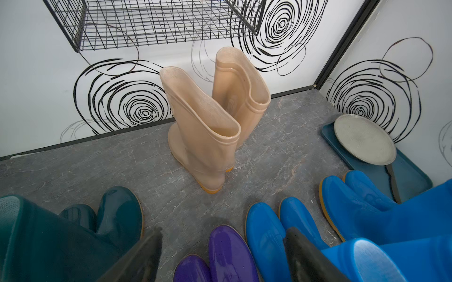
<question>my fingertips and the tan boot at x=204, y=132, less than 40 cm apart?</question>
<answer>yes</answer>
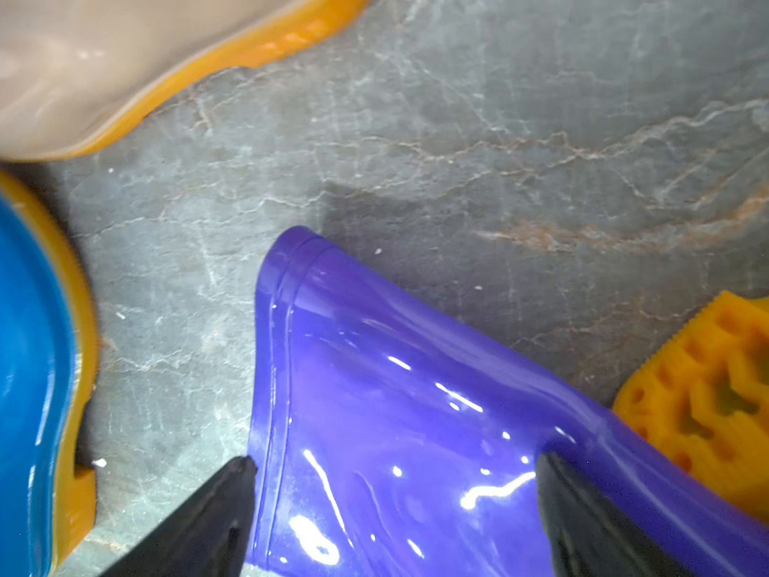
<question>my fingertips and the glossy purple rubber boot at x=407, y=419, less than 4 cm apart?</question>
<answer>yes</answer>
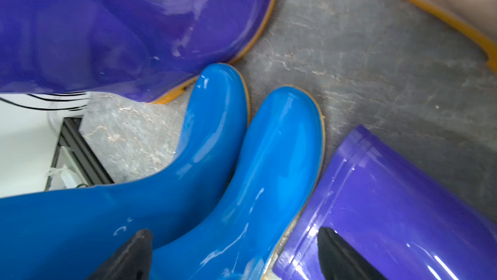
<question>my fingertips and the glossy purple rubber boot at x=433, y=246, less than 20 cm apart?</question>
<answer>yes</answer>
